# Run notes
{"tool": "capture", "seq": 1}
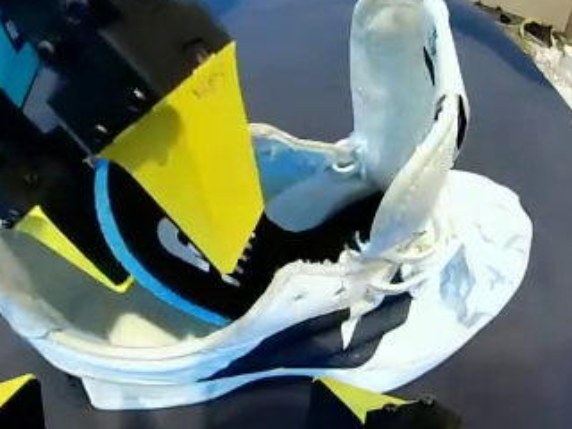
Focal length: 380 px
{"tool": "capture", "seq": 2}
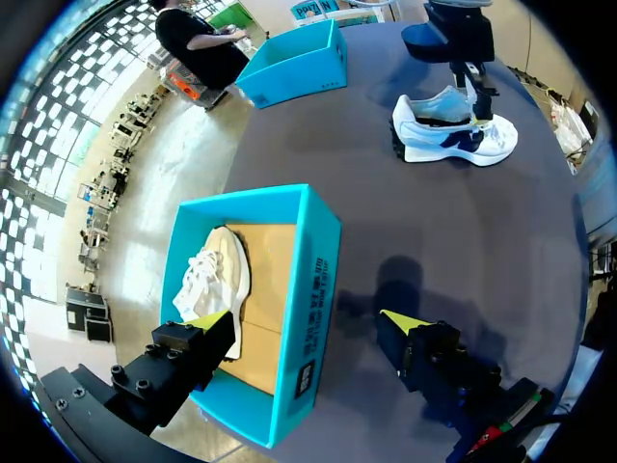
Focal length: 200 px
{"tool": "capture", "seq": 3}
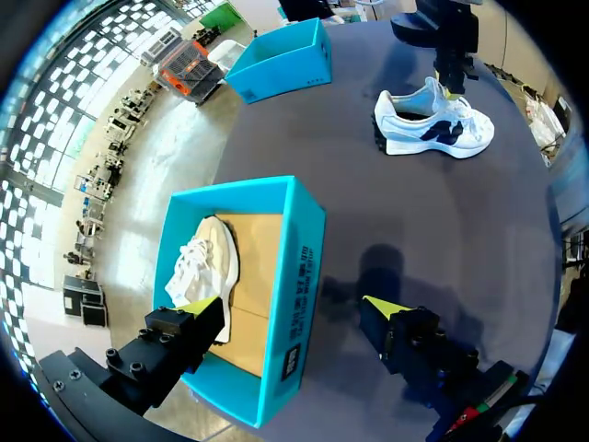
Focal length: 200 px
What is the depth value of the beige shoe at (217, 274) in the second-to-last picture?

Looks like 35.2 centimeters.

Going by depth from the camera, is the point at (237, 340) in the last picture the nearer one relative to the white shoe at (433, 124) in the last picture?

no

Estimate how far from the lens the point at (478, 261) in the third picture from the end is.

The camera is 15.9 centimeters from the point at (478, 261) in the third picture from the end.

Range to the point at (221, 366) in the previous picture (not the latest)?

Close to 37.7 centimeters.

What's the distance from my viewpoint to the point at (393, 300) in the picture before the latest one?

Looks like 29.0 centimeters.

